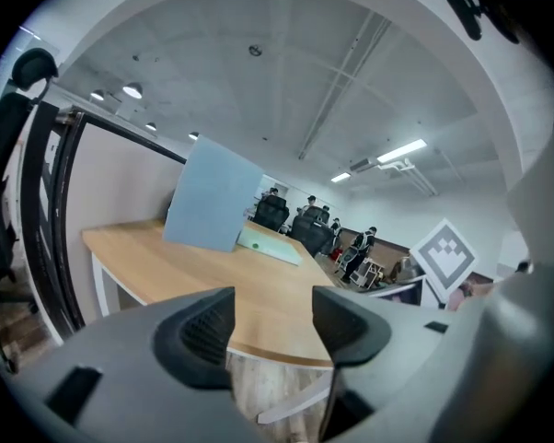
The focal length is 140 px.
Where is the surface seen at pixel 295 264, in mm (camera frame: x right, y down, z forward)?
(93, 213, 661)

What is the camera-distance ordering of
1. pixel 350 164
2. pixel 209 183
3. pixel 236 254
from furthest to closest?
pixel 350 164 → pixel 236 254 → pixel 209 183

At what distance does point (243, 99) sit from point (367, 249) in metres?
5.426

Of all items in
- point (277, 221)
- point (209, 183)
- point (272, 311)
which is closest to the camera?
point (272, 311)

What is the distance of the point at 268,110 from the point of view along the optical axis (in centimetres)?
352.7

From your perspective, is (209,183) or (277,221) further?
(277,221)

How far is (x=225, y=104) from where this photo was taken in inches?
143.87

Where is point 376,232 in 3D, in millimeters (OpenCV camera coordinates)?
(3218, 360, 3939)

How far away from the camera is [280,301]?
0.335 meters

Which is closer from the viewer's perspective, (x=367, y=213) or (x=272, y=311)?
(x=272, y=311)

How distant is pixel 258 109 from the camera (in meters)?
3.585

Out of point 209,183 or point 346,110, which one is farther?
point 346,110

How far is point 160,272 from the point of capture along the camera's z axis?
231 millimetres

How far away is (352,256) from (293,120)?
4128 millimetres

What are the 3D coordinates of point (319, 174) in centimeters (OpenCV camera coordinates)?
(188.2, -205.9, 578.3)

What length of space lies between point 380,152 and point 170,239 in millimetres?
4326

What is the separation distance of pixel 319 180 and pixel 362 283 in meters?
4.328

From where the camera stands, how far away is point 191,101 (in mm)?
3574

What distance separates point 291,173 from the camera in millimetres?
5757

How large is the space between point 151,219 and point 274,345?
0.550 meters

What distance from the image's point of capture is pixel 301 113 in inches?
123.40

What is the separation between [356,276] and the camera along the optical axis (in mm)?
3420

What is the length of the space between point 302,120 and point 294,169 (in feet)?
7.987
